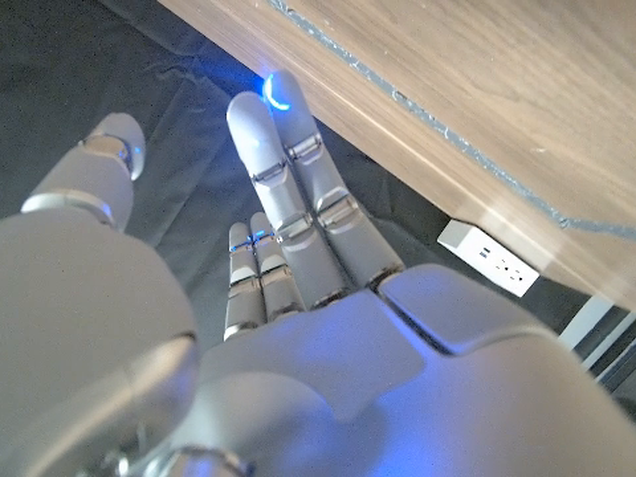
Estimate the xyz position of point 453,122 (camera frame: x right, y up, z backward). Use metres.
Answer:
(0.104, 0.083, -0.253)

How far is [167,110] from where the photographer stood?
469mm

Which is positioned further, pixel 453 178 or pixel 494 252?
pixel 494 252

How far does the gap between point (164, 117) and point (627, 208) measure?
54.4 centimetres

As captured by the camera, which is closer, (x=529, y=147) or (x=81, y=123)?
(x=529, y=147)

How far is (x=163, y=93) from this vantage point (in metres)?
0.466

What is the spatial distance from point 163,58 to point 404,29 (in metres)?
0.440

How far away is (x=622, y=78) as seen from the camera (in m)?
0.140

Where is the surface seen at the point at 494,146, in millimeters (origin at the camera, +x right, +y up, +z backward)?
(132, 64, -249)

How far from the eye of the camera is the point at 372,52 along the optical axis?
22.7cm

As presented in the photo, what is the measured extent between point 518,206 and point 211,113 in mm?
441

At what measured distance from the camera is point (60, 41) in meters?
0.429

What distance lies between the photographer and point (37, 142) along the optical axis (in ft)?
1.441

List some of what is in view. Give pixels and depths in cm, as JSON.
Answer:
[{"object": "dark curtain", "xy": [17, 80], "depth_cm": 42.5}]

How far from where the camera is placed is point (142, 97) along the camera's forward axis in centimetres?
46.0

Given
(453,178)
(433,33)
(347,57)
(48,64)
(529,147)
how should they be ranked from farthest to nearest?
(48,64), (453,178), (347,57), (529,147), (433,33)

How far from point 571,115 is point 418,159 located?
217mm

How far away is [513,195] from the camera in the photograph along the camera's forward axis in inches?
12.36
